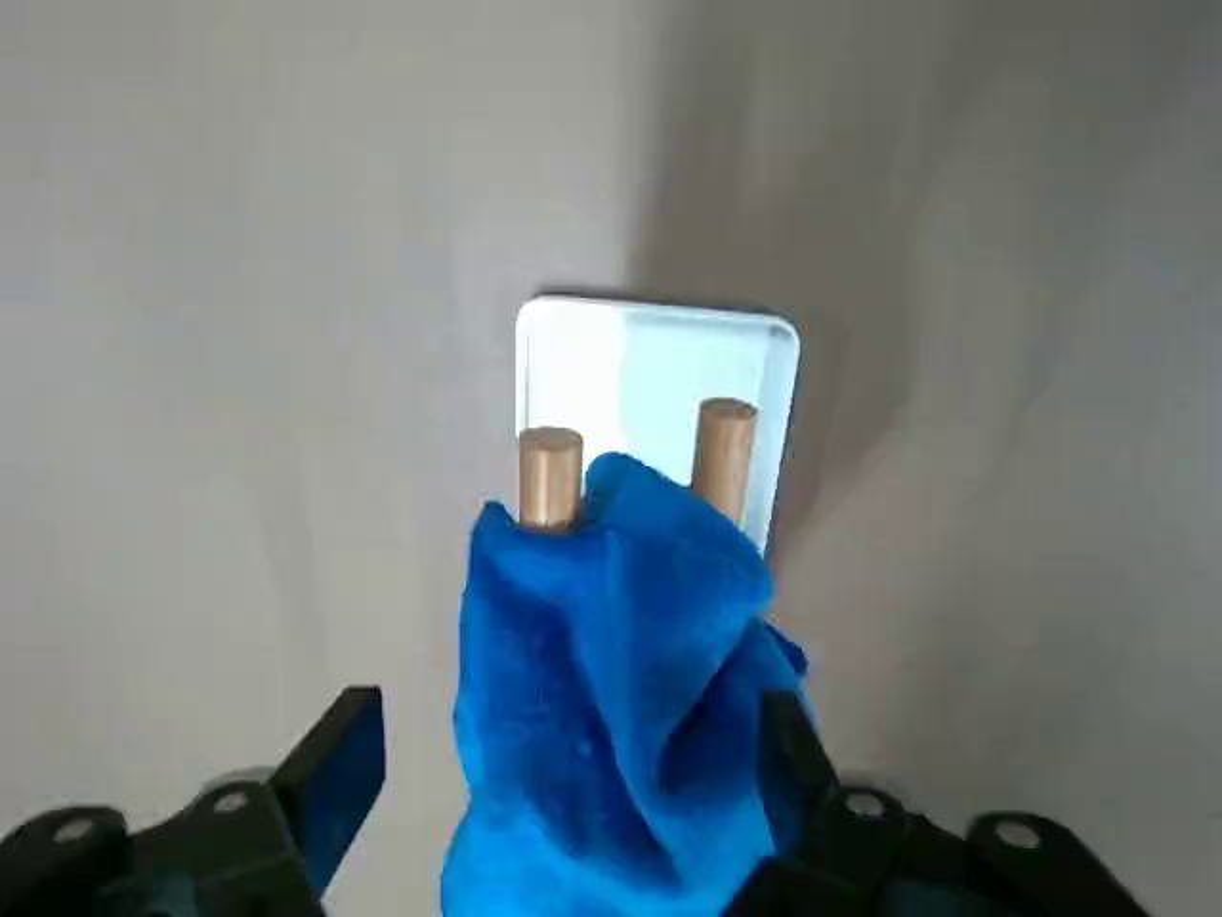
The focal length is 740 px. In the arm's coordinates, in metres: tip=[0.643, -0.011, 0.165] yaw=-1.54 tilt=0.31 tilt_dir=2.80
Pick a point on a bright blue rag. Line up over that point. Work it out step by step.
Bright blue rag: pixel (621, 658)
Going straight down, the gripper lands at: (575, 709)
Error right in the image ≈ 0.009 m
Error up in the image ≈ 0.012 m
Image right, in the arm's axes = (cos(yaw), sin(yaw)) = (cos(-1.54), sin(-1.54)) = (0.031, -1.000)
Image up, in the arm's axes = (-sin(yaw), cos(yaw)) = (1.000, 0.031)
Move = error right · image right + error up · image up = 0.009 · (0.031, -1.000) + 0.012 · (1.000, 0.031) = (0.012, -0.009) m
Target = tip + move = (0.643, -0.011) + (0.012, -0.009) = (0.655, -0.020) m
Length of the move = √(0.012² + (-0.009)²) = 0.015 m
Lined up before the move (within 0.02 m)? 0.015 < 0.02, so yes
